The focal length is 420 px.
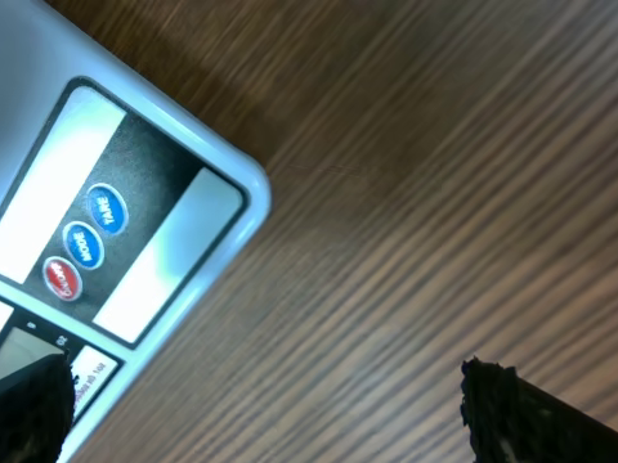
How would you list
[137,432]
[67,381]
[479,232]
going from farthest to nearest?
1. [137,432]
2. [479,232]
3. [67,381]

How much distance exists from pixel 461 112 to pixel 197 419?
149mm

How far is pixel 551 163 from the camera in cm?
13.4

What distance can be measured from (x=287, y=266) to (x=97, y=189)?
6.5 centimetres

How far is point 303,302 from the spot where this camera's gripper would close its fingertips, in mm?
54

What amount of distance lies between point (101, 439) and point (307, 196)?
0.135 m

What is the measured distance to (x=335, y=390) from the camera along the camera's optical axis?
16.1 cm

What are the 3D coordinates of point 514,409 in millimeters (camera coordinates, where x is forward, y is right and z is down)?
(83, 39, 34)

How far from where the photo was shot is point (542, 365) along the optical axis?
159 mm

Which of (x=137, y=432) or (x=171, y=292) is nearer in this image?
(x=171, y=292)

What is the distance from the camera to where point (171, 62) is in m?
0.120

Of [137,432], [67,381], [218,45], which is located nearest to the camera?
[67,381]

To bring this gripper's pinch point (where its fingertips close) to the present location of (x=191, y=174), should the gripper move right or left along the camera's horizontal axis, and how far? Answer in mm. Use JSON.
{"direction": "left", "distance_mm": 24}

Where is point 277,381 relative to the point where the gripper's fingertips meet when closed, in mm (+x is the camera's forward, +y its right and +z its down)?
(65, -4, 23)

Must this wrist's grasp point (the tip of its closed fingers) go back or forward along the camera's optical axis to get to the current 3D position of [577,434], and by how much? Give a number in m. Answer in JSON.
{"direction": "back", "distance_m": 0.028}

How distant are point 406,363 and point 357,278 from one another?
1.58 inches

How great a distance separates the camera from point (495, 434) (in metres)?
0.089

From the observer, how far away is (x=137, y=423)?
0.542 ft

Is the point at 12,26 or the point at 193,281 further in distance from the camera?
the point at 193,281

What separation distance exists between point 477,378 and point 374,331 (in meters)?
0.055

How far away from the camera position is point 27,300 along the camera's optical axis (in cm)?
12.3

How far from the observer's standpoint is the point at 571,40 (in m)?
0.122

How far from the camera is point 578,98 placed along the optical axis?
0.417 feet

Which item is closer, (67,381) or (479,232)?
(67,381)

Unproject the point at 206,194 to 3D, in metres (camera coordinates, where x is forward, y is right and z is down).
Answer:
(0.116, -0.029, -0.010)

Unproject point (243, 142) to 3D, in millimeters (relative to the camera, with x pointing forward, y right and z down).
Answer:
(128, -20, -28)
